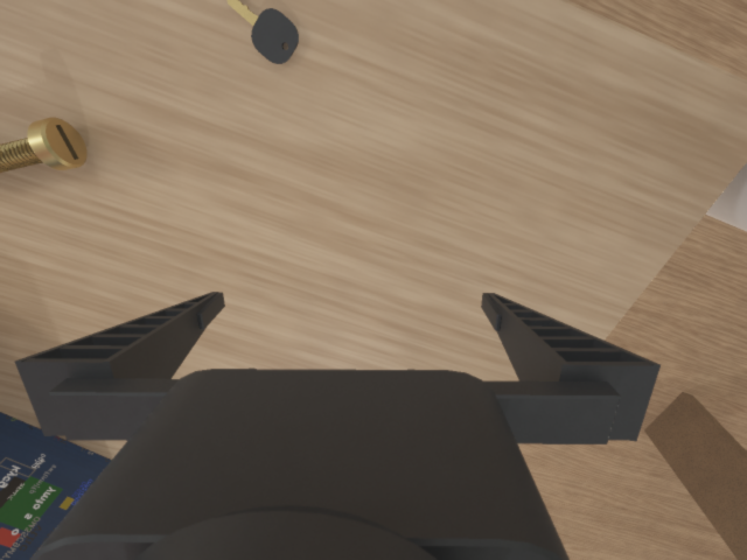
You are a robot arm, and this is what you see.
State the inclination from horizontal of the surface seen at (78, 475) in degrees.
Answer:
90°.
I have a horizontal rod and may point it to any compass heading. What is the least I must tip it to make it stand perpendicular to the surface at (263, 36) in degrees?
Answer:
90°.
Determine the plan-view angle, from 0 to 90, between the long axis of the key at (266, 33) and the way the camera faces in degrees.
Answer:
56°.
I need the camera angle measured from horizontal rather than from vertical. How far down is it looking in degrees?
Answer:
62°.
